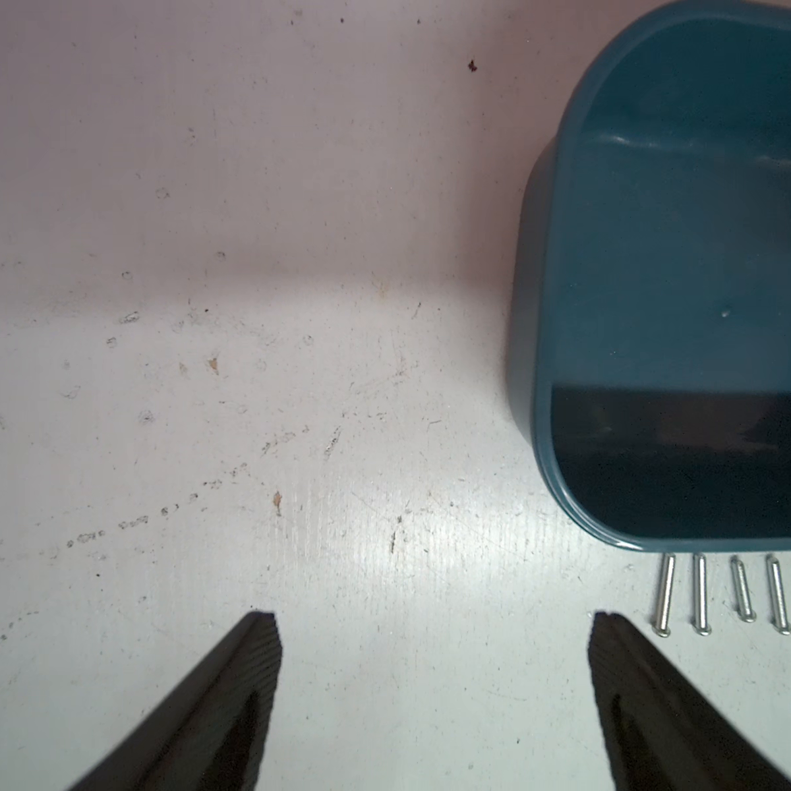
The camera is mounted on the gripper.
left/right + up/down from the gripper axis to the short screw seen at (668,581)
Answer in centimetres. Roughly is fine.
Right by 13 cm and down by 11 cm.
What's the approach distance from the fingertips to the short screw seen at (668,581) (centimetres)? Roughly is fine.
Around 11 cm.
